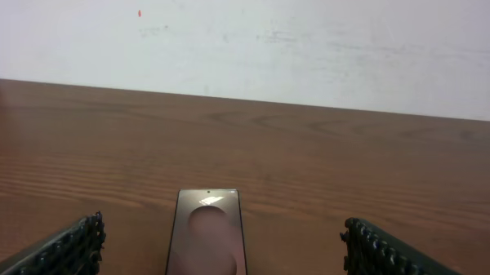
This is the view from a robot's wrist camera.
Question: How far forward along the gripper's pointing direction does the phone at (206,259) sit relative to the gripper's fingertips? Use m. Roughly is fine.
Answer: In the pointing direction, the distance still to close between the jaws and the phone at (206,259) is 0.11 m.

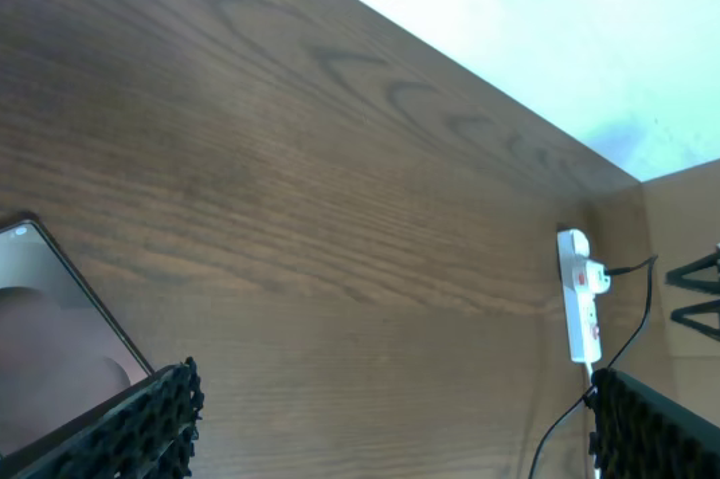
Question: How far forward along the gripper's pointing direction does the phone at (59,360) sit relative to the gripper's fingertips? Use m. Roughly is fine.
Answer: In the pointing direction, the distance still to close between the jaws and the phone at (59,360) is 0.13 m.

